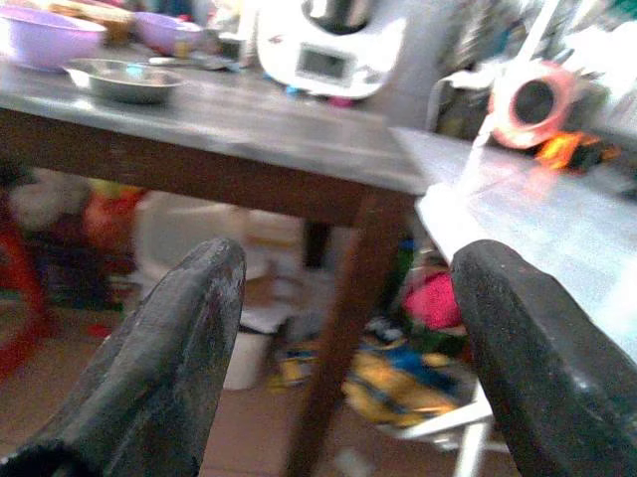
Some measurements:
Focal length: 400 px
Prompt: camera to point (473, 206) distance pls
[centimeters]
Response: Maybe 43.8 cm.

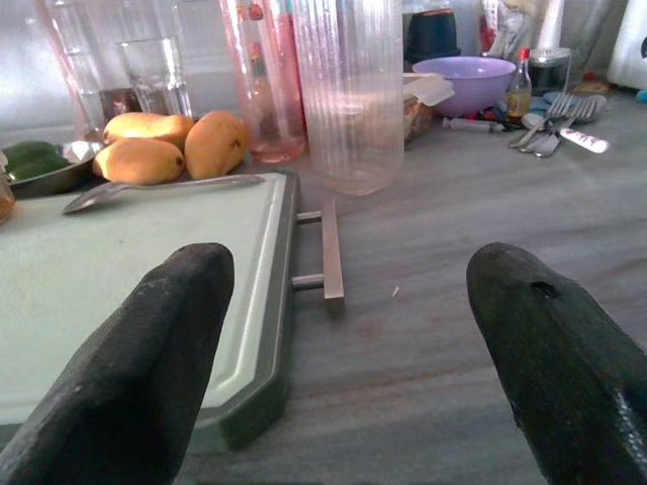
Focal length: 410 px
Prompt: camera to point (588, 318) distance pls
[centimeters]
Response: Maybe 6.4 cm.

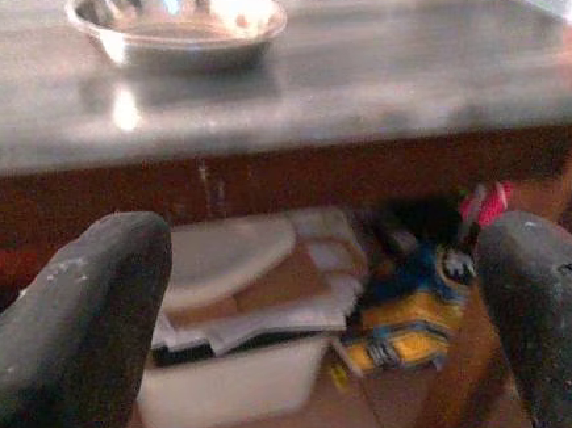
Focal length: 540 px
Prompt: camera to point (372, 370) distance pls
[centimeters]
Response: Maybe 102.5 cm.

